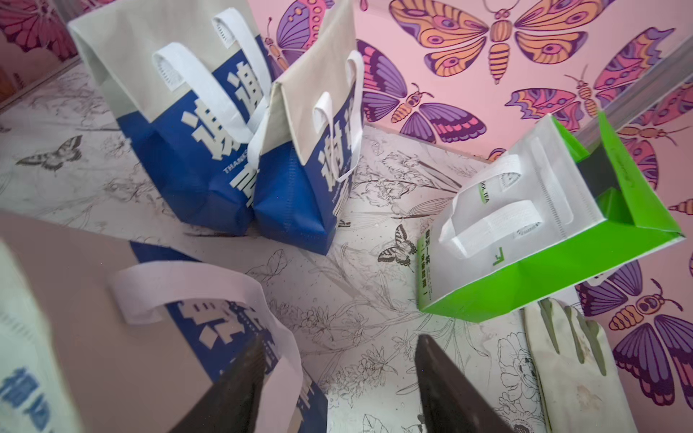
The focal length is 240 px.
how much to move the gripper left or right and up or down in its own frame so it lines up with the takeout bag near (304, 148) Left by 3.7 centimeters, up by 3.4 centimeters
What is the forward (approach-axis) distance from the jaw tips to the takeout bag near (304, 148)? About 17.7 centimeters
